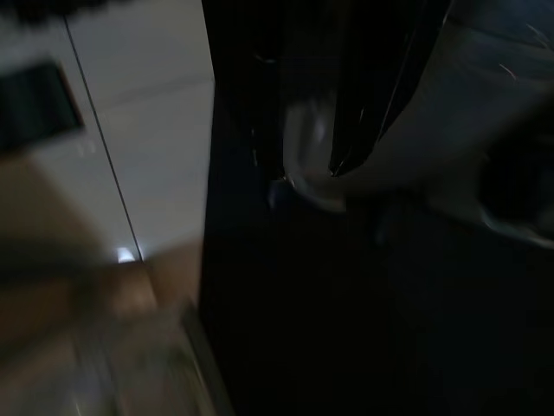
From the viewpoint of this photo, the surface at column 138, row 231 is 603 mm away.
